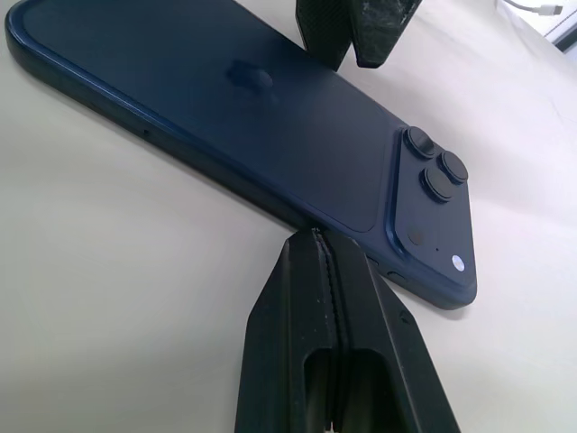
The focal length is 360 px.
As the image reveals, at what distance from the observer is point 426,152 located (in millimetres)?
145

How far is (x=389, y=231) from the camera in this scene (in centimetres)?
11.2

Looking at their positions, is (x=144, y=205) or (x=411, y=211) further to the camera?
(x=411, y=211)

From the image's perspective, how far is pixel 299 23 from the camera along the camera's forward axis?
0.466ft

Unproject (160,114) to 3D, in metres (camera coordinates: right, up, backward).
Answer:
(-0.030, 0.025, -0.087)

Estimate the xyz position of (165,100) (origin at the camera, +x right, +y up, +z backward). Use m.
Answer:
(-0.030, 0.029, -0.090)

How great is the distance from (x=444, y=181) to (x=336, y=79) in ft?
0.192

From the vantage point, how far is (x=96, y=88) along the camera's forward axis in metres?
0.084

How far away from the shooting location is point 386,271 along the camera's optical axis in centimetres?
11.0

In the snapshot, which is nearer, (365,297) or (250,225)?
(365,297)

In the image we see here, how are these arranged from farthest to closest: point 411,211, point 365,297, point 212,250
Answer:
1. point 411,211
2. point 212,250
3. point 365,297

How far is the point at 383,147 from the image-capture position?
5.37 inches

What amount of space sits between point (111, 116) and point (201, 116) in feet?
0.073

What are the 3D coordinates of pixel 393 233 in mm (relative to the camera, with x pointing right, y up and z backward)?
(35, -5, -112)

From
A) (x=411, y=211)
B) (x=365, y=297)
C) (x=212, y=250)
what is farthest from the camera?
(x=411, y=211)

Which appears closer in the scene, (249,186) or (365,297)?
(365,297)

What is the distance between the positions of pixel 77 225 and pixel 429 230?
0.344 feet

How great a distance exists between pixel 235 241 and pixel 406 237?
55mm

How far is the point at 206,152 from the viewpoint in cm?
9.0

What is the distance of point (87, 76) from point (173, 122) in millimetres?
22

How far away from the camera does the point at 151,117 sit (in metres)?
0.086

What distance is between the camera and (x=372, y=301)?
6.4 centimetres

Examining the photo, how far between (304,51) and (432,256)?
8.7 centimetres
